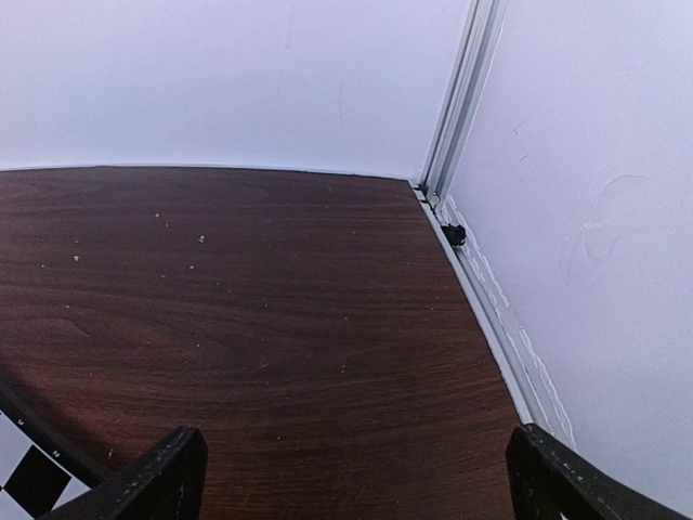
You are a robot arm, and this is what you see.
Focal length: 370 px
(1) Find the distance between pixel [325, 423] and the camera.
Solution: 192 millimetres or so.
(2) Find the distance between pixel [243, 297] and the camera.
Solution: 252 millimetres or so.
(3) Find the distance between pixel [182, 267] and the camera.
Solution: 263 millimetres or so.
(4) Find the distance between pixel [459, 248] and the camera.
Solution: 408 millimetres or so.
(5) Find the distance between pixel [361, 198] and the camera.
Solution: 384 millimetres or so.
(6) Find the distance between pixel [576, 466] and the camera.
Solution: 65 millimetres or so.
